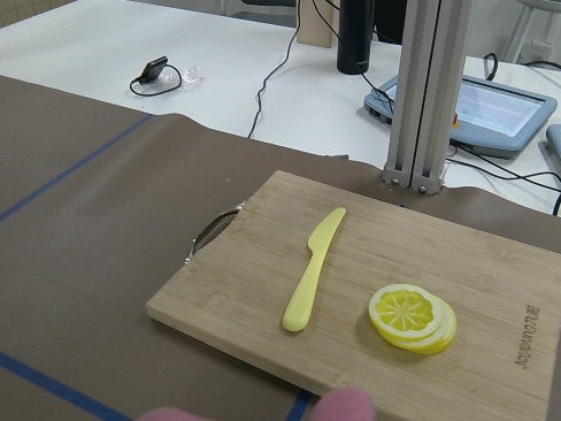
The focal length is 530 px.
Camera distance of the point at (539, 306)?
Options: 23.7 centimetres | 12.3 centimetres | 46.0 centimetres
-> 46.0 centimetres
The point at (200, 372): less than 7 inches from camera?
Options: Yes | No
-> No
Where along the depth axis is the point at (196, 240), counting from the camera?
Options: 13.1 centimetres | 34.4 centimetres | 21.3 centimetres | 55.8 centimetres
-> 55.8 centimetres
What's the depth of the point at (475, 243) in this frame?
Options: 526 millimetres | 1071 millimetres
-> 526 millimetres
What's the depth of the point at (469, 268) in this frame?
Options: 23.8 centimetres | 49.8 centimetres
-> 49.8 centimetres
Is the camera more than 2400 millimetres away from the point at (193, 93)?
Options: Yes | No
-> No
